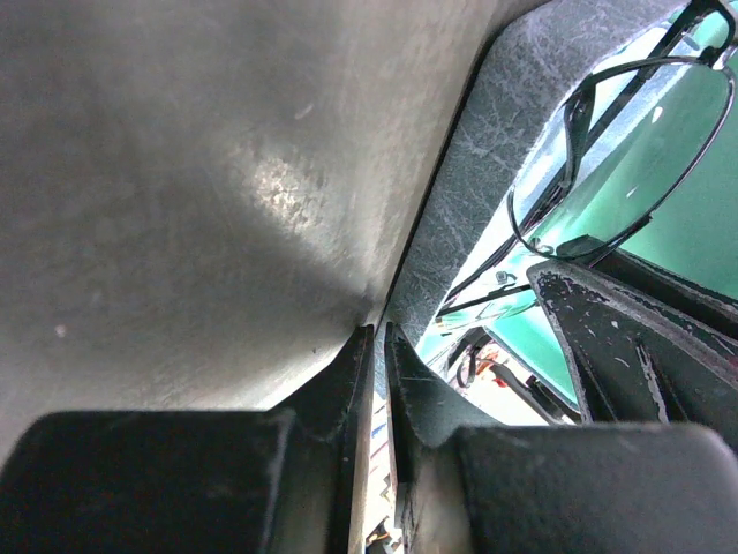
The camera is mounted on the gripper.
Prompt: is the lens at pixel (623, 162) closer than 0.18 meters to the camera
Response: Yes.

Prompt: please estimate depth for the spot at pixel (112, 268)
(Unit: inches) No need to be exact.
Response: 2

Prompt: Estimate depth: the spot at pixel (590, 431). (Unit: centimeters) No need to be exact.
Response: 3

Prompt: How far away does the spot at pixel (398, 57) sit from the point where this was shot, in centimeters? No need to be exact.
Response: 6

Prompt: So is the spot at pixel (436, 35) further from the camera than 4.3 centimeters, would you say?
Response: Yes.

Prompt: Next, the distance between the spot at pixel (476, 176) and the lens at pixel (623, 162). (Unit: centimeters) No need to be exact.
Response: 7

